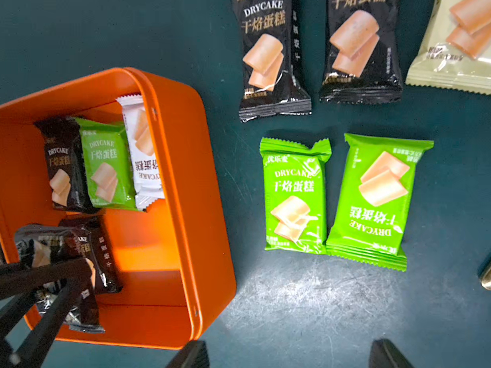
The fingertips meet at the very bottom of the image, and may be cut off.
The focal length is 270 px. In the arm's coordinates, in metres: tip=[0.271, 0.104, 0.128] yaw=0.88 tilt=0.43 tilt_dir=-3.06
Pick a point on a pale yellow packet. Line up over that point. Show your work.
Pale yellow packet: pixel (471, 30)
Going straight down, the gripper lands at: (330, 257)
Offset right in the picture ≈ 0.071 m
Offset up in the picture ≈ 0.132 m
Picture right, in the arm's axes = (cos(yaw), sin(yaw)) = (cos(0.88), sin(0.88)) = (0.637, 0.771)
Picture up, in the arm's axes = (-sin(yaw), cos(yaw)) = (-0.771, 0.637)
Move = offset right × picture right + offset up × picture up = 0.071 × (0.637, 0.771) + 0.132 × (-0.771, 0.637) = (-0.057, 0.139) m
Target = tip + move = (0.271, 0.104) + (-0.057, 0.139) = (0.214, 0.243) m
Distance to move = √((-0.057)² + 0.139²) = 0.150 m
Already lined up (within 0.02 m)? 0.150 ≥ 0.02, so no
